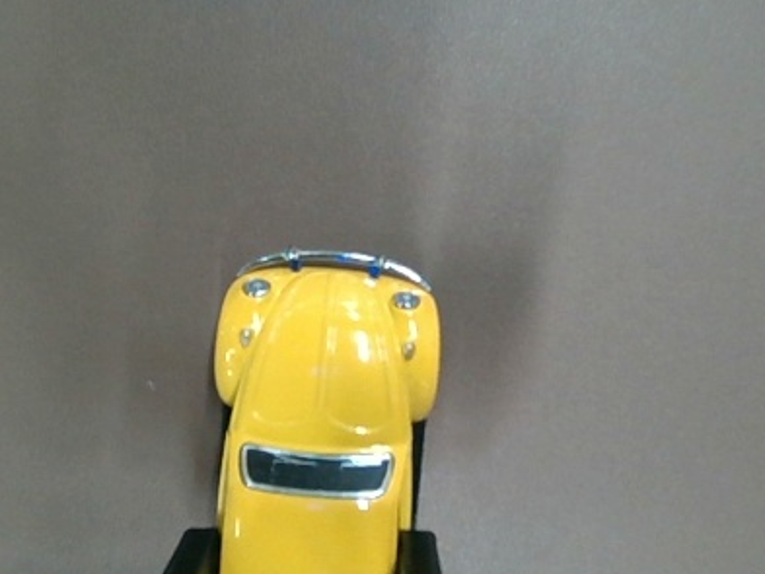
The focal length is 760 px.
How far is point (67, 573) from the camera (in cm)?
17.6
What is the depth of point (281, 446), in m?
0.144
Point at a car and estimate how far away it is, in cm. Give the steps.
Pixel: (326, 335)
Opposite edges: (218, 495), (414, 499)
Size in the image = √((414 − 218)² + (499 − 495)²) = 196 px
Real size ≈ 3.9 cm
Depth = focal length × real size ÷ size in the image = 760 × 3.9 ÷ 196 = 15.1 cm
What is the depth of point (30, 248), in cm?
16.8
